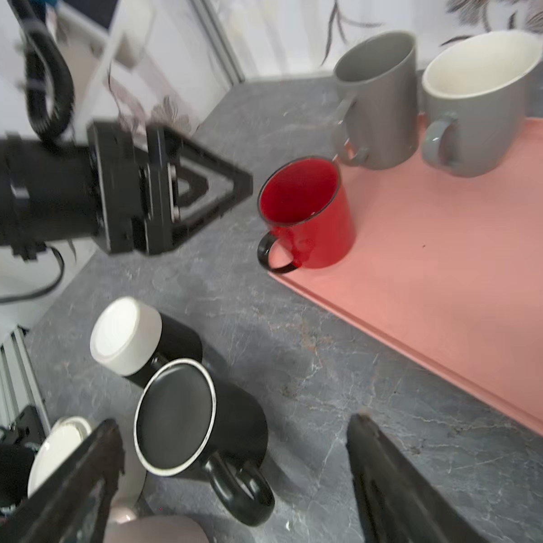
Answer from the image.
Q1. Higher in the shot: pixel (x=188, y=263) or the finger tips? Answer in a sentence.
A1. In the shot, pixel (x=188, y=263) appears higher than the finger tips.

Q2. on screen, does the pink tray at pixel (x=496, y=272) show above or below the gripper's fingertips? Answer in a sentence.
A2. The pink tray at pixel (x=496, y=272) appears above the gripper's fingertips in the frame.

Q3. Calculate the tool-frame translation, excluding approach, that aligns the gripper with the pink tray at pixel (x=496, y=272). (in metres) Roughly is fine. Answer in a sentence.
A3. Move 0.23 meters right and 0.04 meters down.

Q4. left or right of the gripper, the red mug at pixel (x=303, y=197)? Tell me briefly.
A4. The red mug at pixel (x=303, y=197)? right.

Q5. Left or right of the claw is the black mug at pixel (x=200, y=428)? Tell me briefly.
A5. Hmm, left.

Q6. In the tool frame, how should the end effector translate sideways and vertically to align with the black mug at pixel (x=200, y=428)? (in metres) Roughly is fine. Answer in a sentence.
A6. Move 0.02 meters left and 0.12 meters down.

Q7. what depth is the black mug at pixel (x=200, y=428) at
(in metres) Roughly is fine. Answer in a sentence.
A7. It's about 0.22 meters away.

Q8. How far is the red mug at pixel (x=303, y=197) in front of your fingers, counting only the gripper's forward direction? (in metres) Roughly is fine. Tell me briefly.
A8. Roughly 0.30 meters ahead of the tips.

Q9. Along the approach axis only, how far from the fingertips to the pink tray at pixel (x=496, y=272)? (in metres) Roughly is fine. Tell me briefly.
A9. 0.17 meters along the approach axis.

